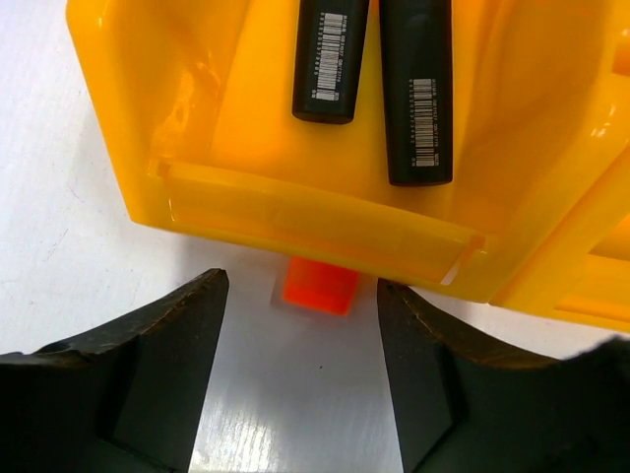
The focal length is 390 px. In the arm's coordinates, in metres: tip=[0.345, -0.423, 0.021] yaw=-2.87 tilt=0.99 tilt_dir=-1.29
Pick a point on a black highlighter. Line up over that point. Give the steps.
Black highlighter: at (416, 30)
Where the gripper would land: (299, 283)
Error right in the picture ≈ 0.043 m
Error up in the picture ≈ 0.094 m
Picture right, in the arm's axes = (cos(yaw), sin(yaw)) = (cos(-2.87), sin(-2.87)) = (-0.963, -0.268)
Picture up, in the arm's axes = (-sin(yaw), cos(yaw)) = (0.268, -0.963)
Move = error right · picture right + error up · picture up = 0.043 · (-0.963, -0.268) + 0.094 · (0.268, -0.963) = (-0.016, -0.102) m
Target = tip + move = (0.345, -0.423) + (-0.016, -0.102) = (0.329, -0.525) m
Distance to move = √((-0.016)² + (-0.102)²) = 0.103 m
Lined up already (within 0.02 m)? 0.103 ≥ 0.02, so no
